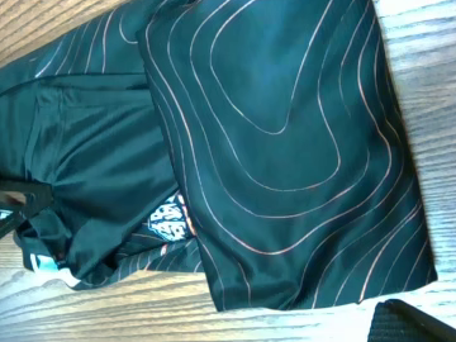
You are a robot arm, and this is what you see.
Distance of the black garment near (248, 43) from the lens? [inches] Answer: Maybe 8.7 in.
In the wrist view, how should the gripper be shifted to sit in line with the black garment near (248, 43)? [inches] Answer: Roughly 1.4 in right and 1.6 in up.
